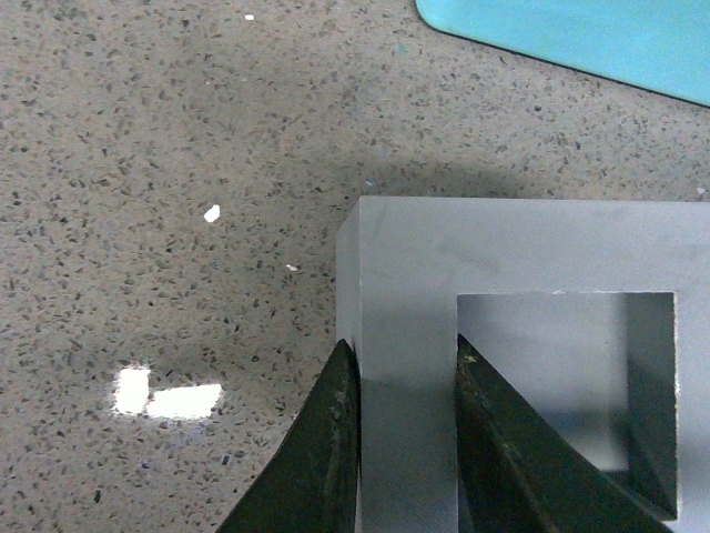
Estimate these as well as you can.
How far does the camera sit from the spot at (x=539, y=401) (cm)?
Close to 10.9 centimeters.
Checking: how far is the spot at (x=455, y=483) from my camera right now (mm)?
I'd say 86 millimeters.
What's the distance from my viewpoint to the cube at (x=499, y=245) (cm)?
9.0 centimeters, roughly.
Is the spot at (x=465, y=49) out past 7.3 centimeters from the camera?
Yes
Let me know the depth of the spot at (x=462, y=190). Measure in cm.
I'd say 17.8 centimeters.
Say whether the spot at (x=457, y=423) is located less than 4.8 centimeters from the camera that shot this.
No
